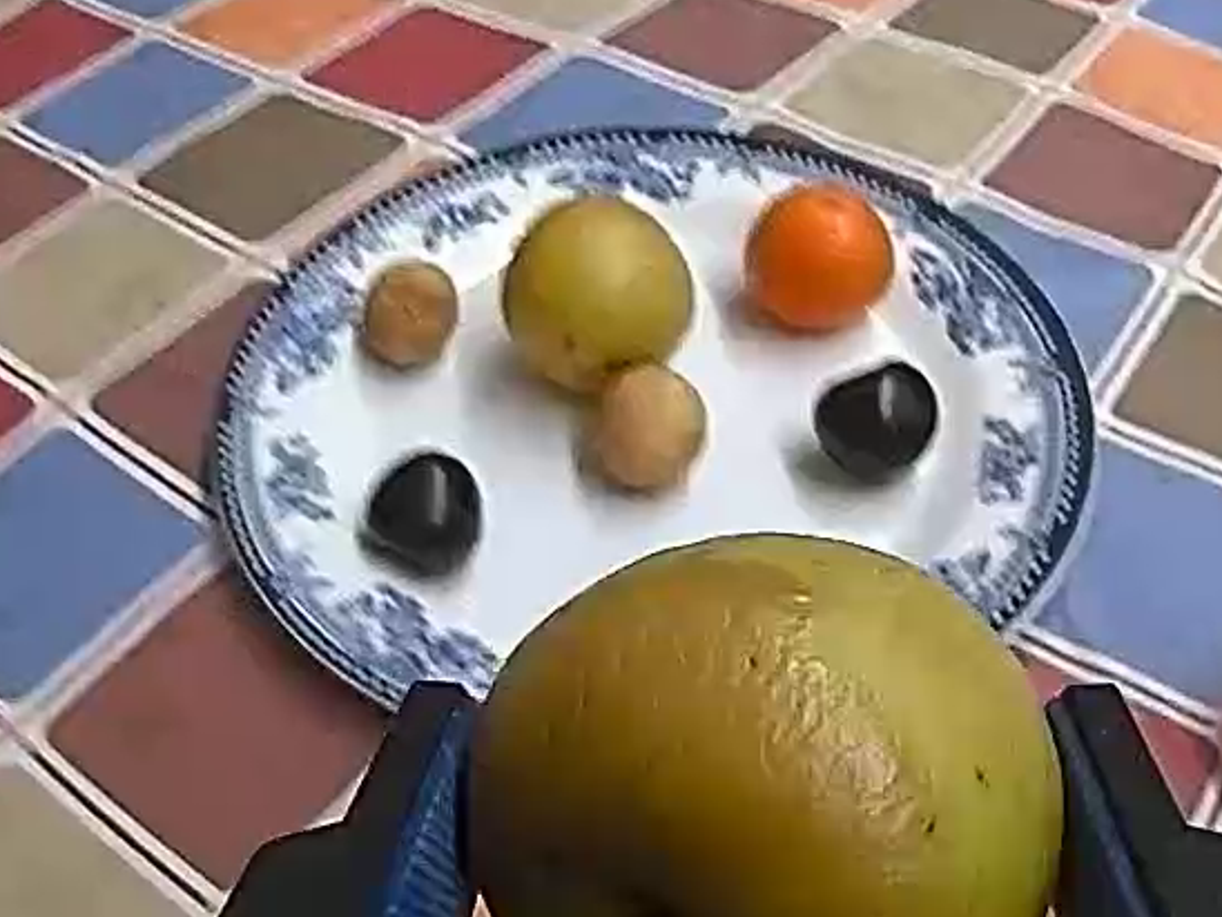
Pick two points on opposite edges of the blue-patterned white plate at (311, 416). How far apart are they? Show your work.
Real span ≈ 22.4 cm
Edge pixels: (211, 452), (1072, 343)
Span in pixels = √((1072 − 211)² + (452 − 343)²) = 868 px
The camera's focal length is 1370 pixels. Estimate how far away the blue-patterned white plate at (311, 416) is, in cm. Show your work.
Depth = focal length × real span / span in pixels = 1370 × 22.4 / 868 = 35.4 cm
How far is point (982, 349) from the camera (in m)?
0.37
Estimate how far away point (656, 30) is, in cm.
50.4
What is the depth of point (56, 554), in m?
0.31
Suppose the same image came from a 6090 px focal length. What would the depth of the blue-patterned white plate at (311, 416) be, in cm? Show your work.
Depth = focal length × real span / span in pixels = 6090 × 22.4 / 868 = 157.2 cm
